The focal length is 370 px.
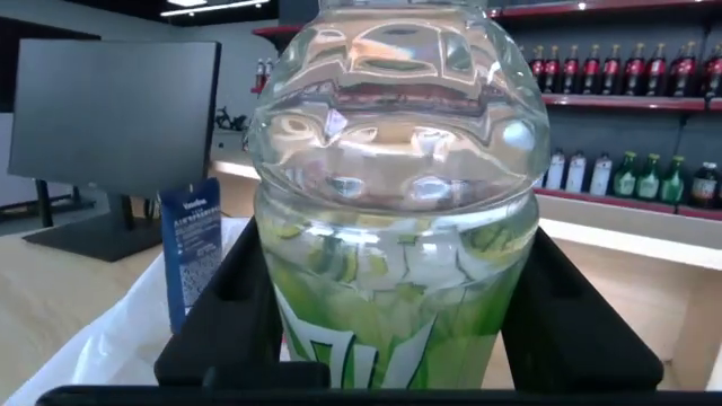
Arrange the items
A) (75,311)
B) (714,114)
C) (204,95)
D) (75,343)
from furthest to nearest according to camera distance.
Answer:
(714,114)
(204,95)
(75,311)
(75,343)

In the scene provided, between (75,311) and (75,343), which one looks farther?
(75,311)

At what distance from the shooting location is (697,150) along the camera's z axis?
1.511 meters

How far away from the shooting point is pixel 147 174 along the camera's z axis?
67.5 cm

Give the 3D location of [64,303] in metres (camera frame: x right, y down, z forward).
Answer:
(-0.410, 0.143, 0.515)

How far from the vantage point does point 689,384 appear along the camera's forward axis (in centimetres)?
37.0

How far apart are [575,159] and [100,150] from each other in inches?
68.24

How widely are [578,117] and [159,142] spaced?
1.730 meters

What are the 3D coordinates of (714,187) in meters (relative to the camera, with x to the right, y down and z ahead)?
(1.310, -0.053, 1.335)

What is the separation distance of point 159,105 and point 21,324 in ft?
1.257

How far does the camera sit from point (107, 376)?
32.7cm

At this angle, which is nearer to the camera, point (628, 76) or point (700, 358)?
point (700, 358)

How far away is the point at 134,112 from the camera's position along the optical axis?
0.664 metres

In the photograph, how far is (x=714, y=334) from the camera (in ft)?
1.125

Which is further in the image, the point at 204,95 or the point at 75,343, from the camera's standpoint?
the point at 204,95

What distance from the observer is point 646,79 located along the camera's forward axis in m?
1.550

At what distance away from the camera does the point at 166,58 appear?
24.62 inches

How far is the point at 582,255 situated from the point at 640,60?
157.8cm

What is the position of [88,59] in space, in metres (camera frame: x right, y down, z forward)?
(-0.497, -0.265, 0.678)

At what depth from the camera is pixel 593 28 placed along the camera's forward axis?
5.306 ft

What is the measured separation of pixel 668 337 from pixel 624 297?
59 millimetres

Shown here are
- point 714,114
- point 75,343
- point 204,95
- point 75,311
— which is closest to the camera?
point 75,343

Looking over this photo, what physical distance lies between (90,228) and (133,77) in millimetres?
353
